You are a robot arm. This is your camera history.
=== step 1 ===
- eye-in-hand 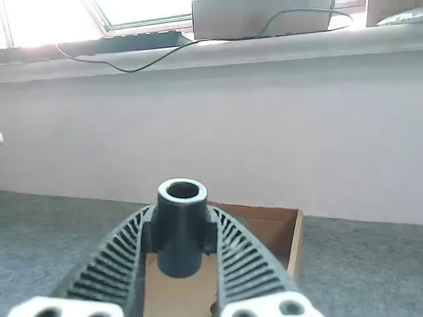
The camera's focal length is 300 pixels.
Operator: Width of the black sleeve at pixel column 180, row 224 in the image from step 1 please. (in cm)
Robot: 2 cm
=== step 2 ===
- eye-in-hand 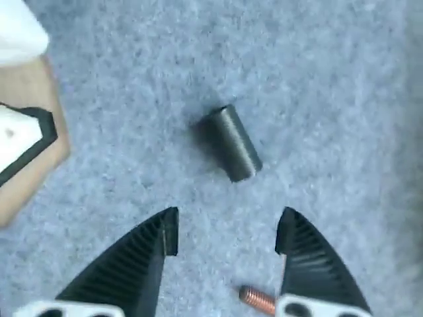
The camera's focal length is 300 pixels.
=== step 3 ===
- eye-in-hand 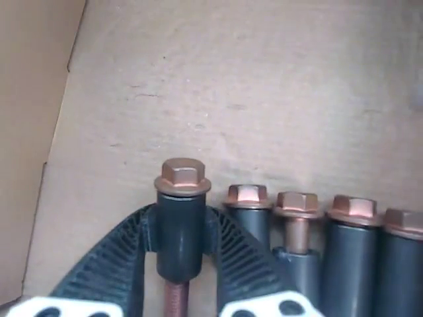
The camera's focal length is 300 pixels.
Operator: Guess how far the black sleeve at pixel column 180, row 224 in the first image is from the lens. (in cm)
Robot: 11 cm
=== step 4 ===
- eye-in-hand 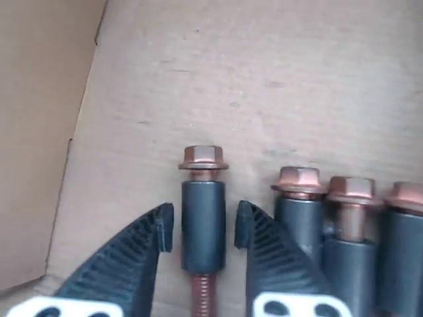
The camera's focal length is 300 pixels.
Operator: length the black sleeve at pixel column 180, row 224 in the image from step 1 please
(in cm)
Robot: 4 cm
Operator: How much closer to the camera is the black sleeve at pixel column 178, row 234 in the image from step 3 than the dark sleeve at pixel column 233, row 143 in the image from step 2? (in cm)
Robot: 4 cm
